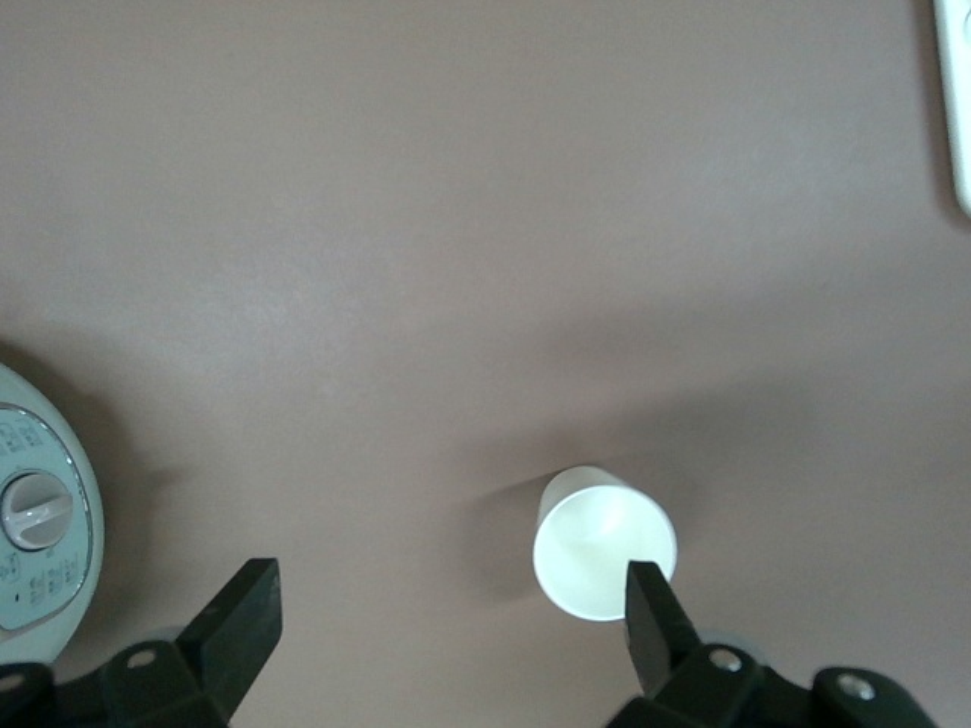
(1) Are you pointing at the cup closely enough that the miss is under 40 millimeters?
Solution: no
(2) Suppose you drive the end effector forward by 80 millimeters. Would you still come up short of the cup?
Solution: yes
